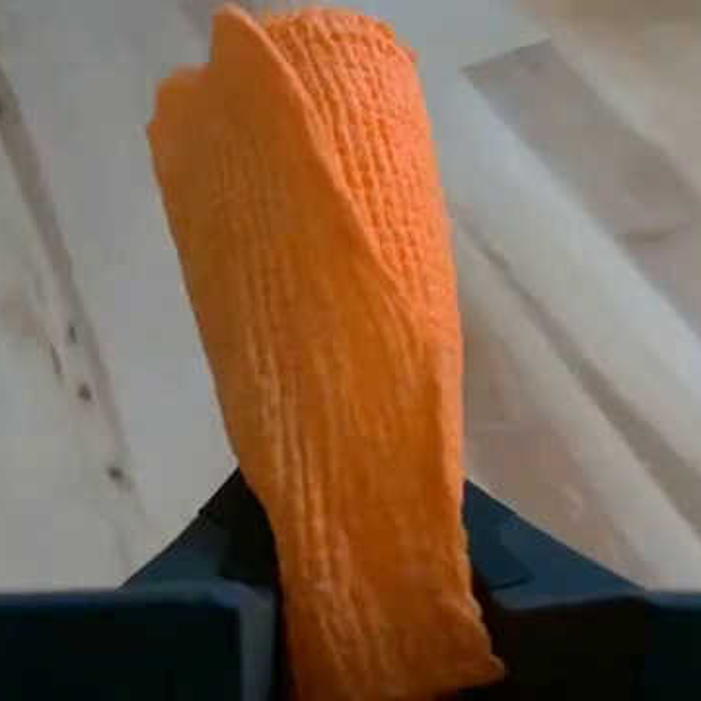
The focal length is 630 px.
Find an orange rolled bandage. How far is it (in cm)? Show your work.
Location: (330, 370)
Edge pixels: (214, 378), (458, 327)
Size in the image = sqrt((458 - 214)^2 + (378 - 327)^2) = 249 px
Real size ≈ 3.0 cm
Distance from the camera = focal length * real size / size in the image = 630 * 3.0 / 249 = 7.6 cm
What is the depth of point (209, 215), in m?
0.079
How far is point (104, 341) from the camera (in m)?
0.199
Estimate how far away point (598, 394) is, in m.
0.189
